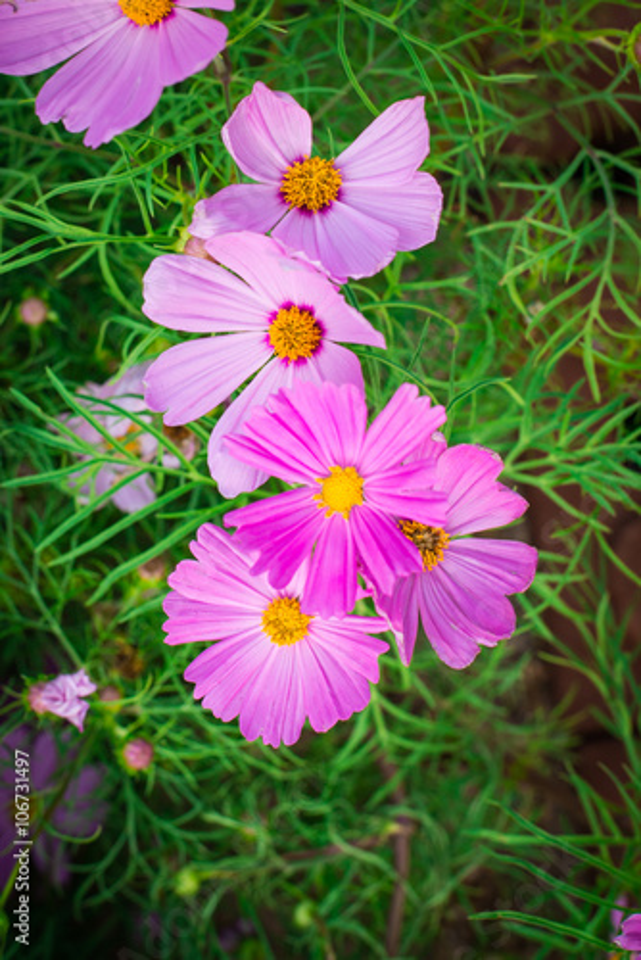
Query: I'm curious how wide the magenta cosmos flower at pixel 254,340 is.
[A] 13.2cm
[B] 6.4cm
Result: [B] 6.4cm
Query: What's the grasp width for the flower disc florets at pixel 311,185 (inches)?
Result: 0.6in
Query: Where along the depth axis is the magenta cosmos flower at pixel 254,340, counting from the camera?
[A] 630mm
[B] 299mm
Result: [B] 299mm
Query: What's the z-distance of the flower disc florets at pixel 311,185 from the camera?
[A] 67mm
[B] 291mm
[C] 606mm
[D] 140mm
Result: [B] 291mm
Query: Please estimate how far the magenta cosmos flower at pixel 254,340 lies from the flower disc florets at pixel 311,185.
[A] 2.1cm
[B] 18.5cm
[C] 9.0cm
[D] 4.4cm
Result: [D] 4.4cm
